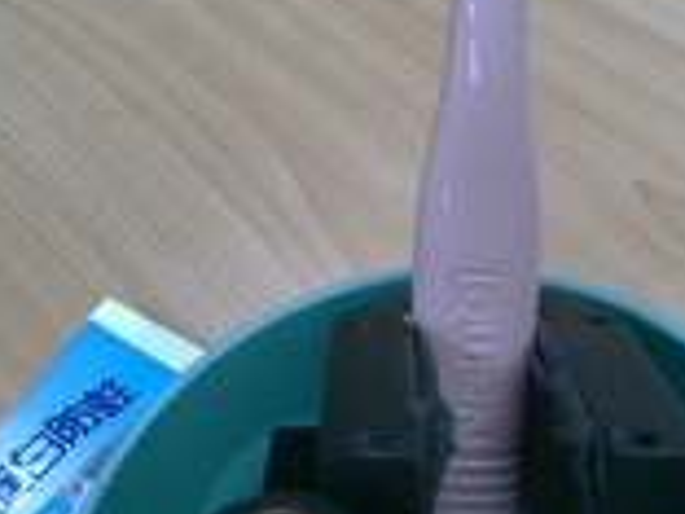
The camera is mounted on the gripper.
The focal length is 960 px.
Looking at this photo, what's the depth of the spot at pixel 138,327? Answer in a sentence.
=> The range from the camera to the spot at pixel 138,327 is 0.237 m.
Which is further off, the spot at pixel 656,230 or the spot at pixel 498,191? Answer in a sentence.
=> Of the spot at pixel 656,230 and the spot at pixel 498,191, the camera is farther from the spot at pixel 656,230.
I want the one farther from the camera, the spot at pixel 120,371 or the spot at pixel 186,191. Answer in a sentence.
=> Between the spot at pixel 120,371 and the spot at pixel 186,191, the greater distance from the camera belongs to the spot at pixel 186,191.
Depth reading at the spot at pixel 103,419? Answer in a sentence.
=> The depth of the spot at pixel 103,419 is 0.215 m.
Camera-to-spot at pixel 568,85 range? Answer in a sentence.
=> The photo places the spot at pixel 568,85 at a depth of 0.267 m.
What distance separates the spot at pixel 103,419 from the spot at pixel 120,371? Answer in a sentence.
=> The straight-line distance between the spot at pixel 103,419 and the spot at pixel 120,371 is 0.015 m.
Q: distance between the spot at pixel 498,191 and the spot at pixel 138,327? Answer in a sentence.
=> Between the spot at pixel 498,191 and the spot at pixel 138,327, the distance is 0.160 m.
